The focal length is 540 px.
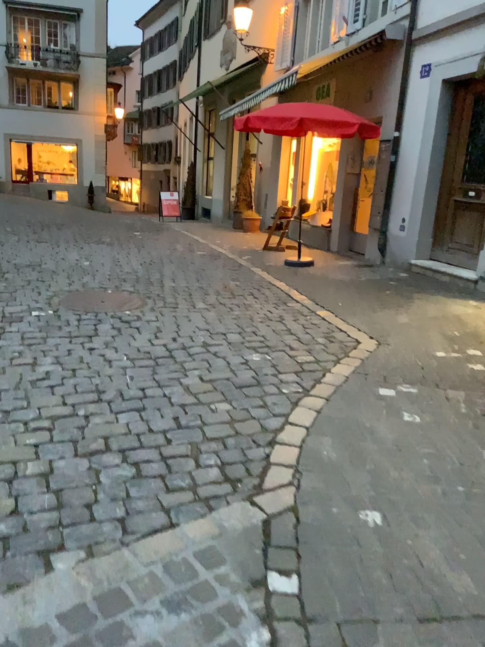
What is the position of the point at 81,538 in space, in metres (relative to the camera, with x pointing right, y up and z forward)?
(-0.58, -0.80, 1.92)

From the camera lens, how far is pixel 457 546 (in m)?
1.99

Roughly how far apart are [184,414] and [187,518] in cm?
89

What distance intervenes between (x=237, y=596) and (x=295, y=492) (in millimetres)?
635

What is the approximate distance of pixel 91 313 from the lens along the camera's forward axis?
452 cm

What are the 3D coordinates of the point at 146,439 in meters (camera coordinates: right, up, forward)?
(-0.47, -0.61, 2.64)

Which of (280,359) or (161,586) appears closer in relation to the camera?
(161,586)

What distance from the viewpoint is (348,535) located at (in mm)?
2016

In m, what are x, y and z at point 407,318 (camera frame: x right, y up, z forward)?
(1.49, -0.02, 4.84)

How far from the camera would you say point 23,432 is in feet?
8.47

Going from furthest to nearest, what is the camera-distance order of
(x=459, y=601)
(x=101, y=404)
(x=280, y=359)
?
(x=280, y=359)
(x=101, y=404)
(x=459, y=601)

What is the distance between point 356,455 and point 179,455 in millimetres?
853

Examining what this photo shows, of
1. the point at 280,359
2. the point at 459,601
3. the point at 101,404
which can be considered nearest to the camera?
the point at 459,601

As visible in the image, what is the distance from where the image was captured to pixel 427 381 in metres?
3.52

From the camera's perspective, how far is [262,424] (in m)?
2.88

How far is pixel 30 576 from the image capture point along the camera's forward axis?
1.72m

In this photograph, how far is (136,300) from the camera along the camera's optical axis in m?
4.95

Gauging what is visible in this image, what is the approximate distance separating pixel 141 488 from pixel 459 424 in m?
1.77

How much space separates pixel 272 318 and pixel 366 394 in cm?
160

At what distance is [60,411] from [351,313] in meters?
2.97

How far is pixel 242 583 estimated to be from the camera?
1.76 meters

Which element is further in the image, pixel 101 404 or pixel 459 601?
pixel 101 404
